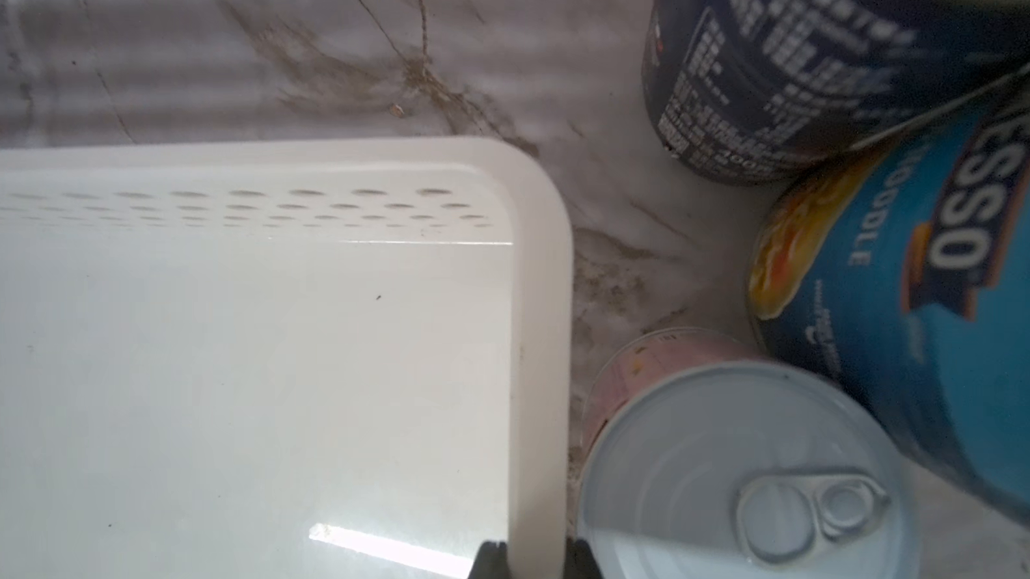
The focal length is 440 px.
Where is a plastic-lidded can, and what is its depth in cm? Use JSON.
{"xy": [747, 516], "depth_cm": 10.0}
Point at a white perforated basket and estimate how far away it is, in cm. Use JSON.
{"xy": [244, 348], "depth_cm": 17.7}
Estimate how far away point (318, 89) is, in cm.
16.6
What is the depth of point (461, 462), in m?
0.168
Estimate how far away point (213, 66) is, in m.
0.171
